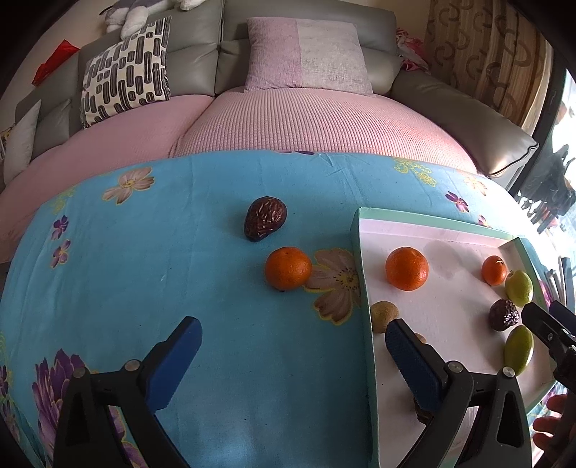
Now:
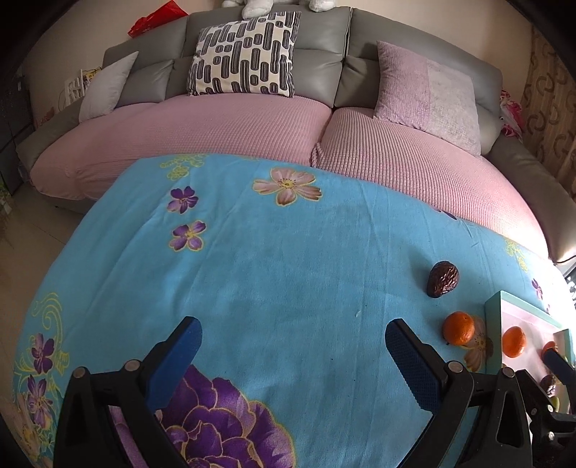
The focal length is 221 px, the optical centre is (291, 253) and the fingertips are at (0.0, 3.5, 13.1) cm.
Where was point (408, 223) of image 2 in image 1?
[233, 176]
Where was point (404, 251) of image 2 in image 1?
[222, 204]
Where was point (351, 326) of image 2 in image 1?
[155, 292]
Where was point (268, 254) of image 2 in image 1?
[100, 249]
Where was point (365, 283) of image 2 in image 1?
[171, 247]
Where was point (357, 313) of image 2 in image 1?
[161, 278]
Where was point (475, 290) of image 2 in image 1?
[330, 219]
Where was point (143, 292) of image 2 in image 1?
[39, 308]
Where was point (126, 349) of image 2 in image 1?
[32, 355]
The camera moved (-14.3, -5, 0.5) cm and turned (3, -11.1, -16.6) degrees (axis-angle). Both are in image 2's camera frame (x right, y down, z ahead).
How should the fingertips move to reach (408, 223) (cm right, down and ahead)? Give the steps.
Same point in image 1: (233, 176)
Lens distortion: too large to triangulate
Depth by eye: about 25.8 cm
Right of the camera: about 15.1 cm
Down from the camera: about -3.9 cm
From the fingertips = (right, down, depth) - fingertips = (15.1, -3.9, 25.8) - (0.0, 3.5, 13.1) = (15.1, -7.4, 12.7) cm
Between the fingers? no
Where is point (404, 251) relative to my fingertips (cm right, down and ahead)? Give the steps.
Same point in image 1: (222, 204)
Lens distortion: too large to triangulate
Depth by eye: about 23.1 cm
Right of the camera: about 13.0 cm
Down from the camera: about -0.3 cm
From the fingertips = (right, down, depth) - fingertips = (13.0, -0.3, 23.1) - (0.0, 3.5, 13.1) = (13.0, -3.8, 10.0) cm
Between the fingers? no
